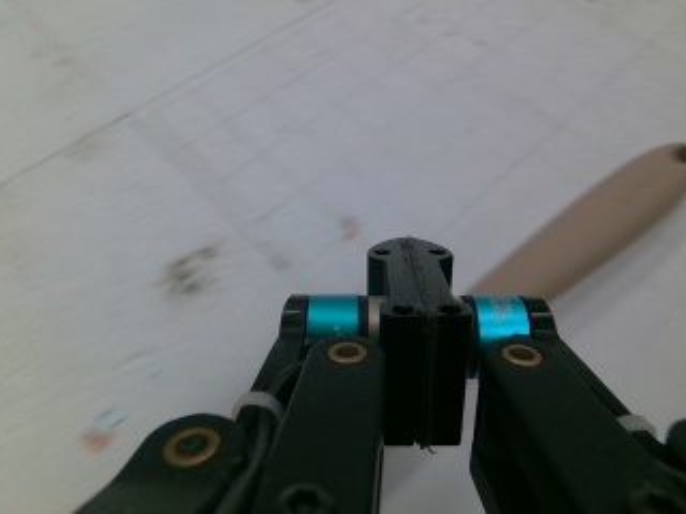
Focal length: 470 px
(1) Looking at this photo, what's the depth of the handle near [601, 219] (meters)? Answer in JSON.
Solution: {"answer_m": 0.164}
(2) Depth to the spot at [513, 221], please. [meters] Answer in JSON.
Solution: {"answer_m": 0.166}
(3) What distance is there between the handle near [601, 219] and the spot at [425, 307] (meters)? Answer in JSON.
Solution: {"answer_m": 0.121}
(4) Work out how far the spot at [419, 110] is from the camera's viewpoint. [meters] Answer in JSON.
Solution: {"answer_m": 0.194}
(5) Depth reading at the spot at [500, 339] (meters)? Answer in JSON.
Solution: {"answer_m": 0.071}
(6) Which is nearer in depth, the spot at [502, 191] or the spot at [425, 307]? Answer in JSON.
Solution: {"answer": "spot at [425, 307]"}
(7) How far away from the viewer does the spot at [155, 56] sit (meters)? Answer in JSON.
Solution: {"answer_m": 0.209}
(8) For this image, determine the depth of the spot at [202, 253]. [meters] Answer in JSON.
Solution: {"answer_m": 0.158}
